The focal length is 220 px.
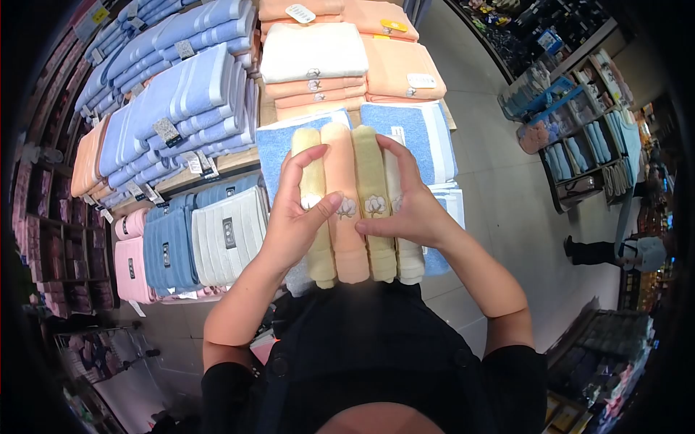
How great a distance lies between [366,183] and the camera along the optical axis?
24.5 cm

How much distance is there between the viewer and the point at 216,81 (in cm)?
24.0

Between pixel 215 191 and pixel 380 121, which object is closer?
pixel 380 121

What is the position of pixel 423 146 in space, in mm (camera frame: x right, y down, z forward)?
(140, -131, 409)

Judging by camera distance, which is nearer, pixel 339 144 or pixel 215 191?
pixel 339 144

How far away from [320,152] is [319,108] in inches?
9.01

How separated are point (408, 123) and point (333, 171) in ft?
0.84

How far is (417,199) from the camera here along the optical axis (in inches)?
8.97

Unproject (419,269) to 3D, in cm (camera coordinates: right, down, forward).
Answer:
(8.0, 6.7, 25.4)

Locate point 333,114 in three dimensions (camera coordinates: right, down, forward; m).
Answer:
(-0.036, -0.191, 0.400)

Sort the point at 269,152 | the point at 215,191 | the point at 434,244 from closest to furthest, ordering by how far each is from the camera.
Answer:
the point at 434,244 → the point at 269,152 → the point at 215,191

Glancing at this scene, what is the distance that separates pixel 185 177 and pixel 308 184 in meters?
0.36

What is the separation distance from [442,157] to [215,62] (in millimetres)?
460

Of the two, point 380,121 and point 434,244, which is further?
point 380,121

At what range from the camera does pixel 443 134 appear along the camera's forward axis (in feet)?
1.39

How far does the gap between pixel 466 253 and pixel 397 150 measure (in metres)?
0.14

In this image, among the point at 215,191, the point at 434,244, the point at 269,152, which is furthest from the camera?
the point at 215,191

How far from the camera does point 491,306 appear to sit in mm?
252

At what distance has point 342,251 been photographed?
243 millimetres

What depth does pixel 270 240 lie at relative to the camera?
21.3 cm

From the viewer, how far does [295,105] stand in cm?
38.9

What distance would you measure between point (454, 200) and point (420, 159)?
0.360 ft

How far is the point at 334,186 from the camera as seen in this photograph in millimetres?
242
